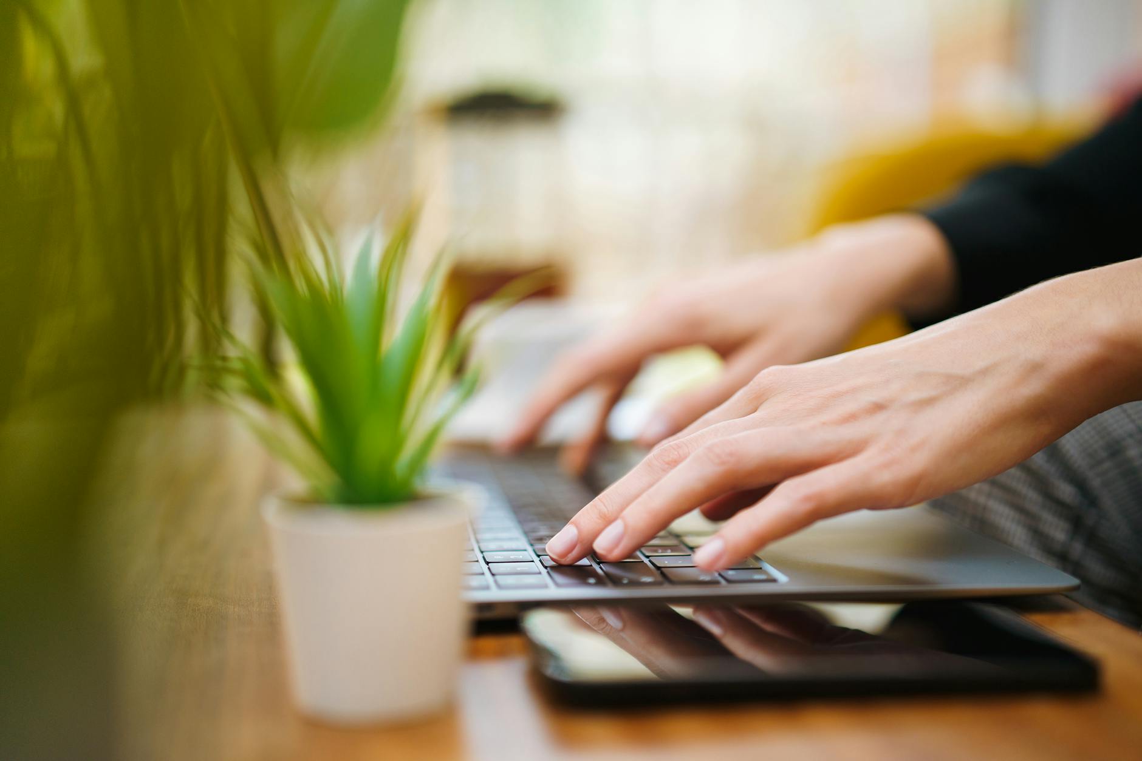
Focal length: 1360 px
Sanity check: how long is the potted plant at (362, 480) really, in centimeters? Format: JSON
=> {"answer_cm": 13.9}
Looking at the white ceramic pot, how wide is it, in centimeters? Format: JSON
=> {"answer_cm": 6.2}
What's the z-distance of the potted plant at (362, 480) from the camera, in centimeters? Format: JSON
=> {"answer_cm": 39.3}
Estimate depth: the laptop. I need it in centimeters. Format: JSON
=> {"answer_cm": 50.6}
